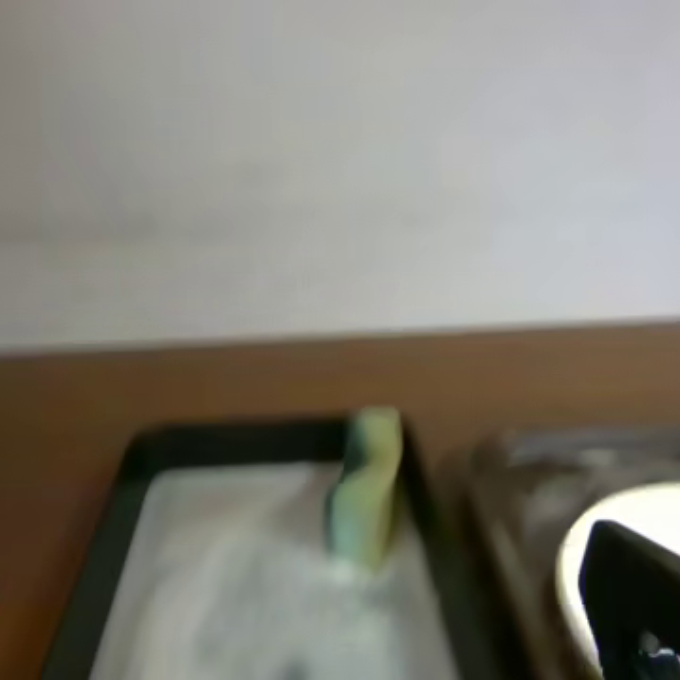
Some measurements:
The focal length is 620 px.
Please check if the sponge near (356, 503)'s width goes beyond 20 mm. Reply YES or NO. YES
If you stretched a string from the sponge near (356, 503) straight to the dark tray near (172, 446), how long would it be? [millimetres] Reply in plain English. The Euclidean distance from the sponge near (356, 503) to the dark tray near (172, 446) measures 154 mm.
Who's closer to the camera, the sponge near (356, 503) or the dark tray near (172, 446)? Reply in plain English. The sponge near (356, 503) and the dark tray near (172, 446) differ in depth, and the closer of them is the sponge.
